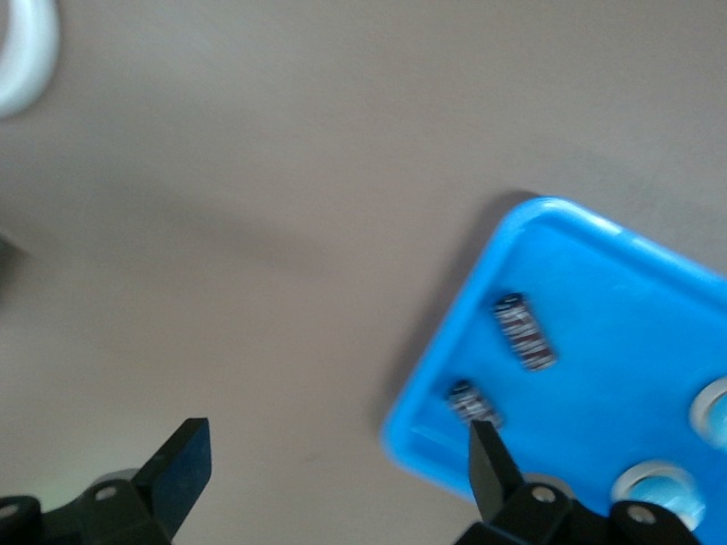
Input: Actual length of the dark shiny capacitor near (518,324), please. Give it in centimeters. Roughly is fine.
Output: 7
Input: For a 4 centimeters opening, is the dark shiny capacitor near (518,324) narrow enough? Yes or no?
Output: yes
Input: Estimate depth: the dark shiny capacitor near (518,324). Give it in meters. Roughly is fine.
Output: 0.35
